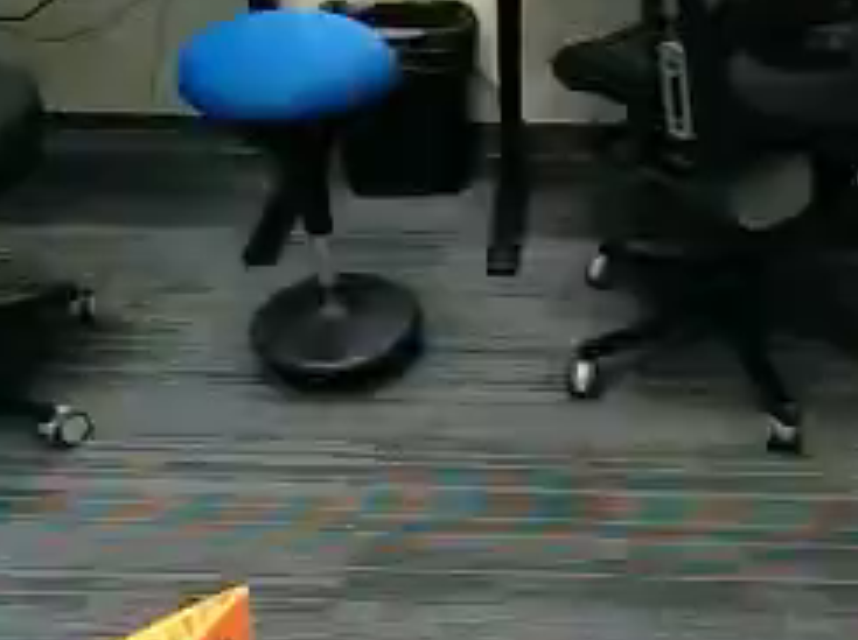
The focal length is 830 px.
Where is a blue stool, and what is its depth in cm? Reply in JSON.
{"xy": [278, 78], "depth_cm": 116.1}
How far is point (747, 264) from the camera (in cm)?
170.9
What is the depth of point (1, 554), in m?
1.253
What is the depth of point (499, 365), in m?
1.612
